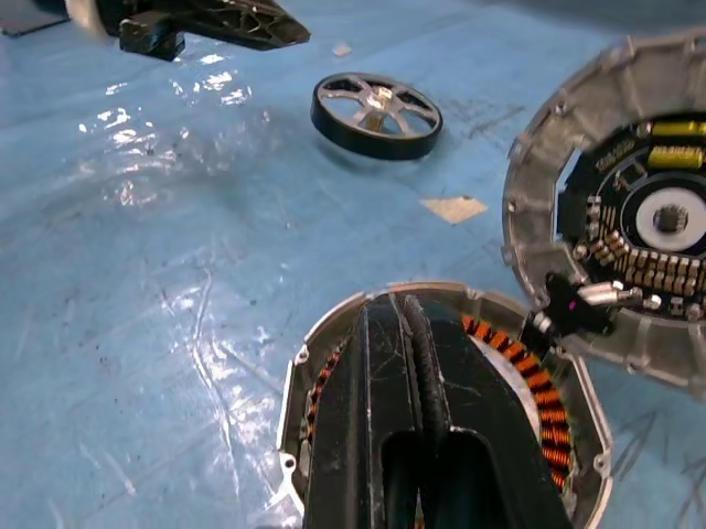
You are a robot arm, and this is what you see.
**Question:** In this image, which is closer: pixel [432, 393] or pixel [273, 151]?
**Answer:** Pixel [432, 393]

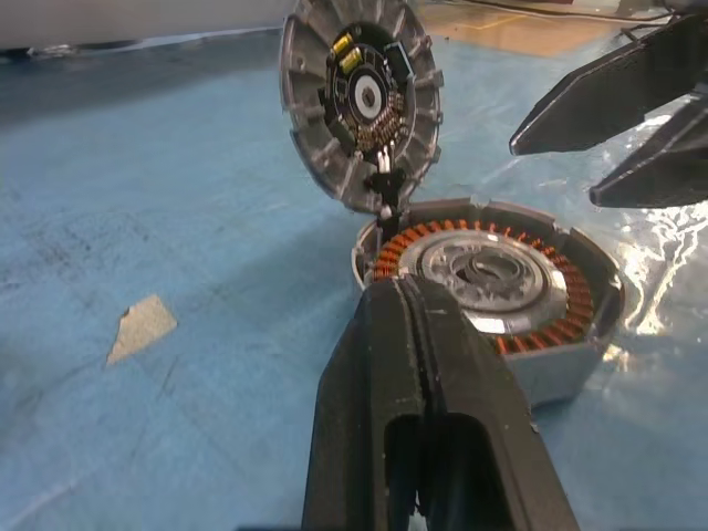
**Question:** In this image, which is closer: pixel [297, 456] or pixel [32, 148]?
**Answer:** Pixel [297, 456]

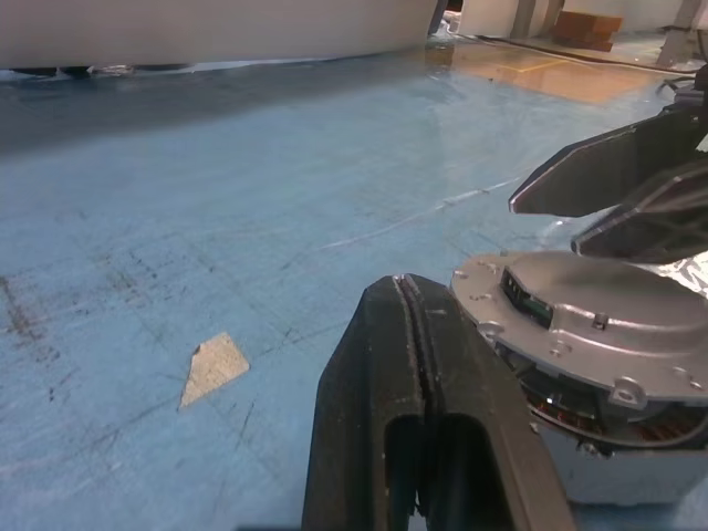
**Question:** In this image, which is closer: pixel [56, 285] or pixel [48, 363]?
**Answer:** Pixel [48, 363]

